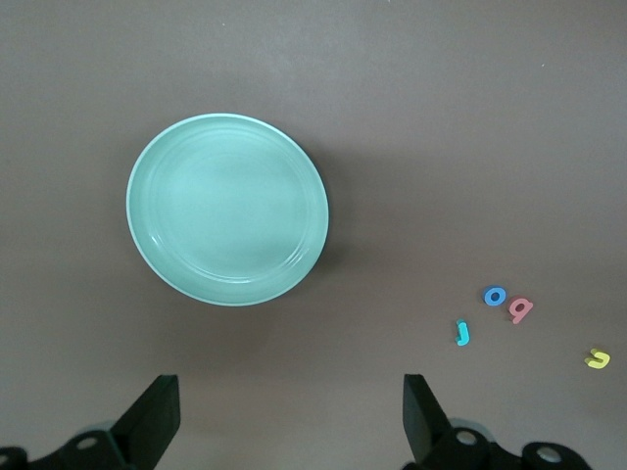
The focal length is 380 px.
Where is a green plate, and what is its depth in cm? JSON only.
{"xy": [227, 208], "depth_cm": 39.5}
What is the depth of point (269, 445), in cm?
51.2
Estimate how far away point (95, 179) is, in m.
0.385
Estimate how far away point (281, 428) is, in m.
0.502
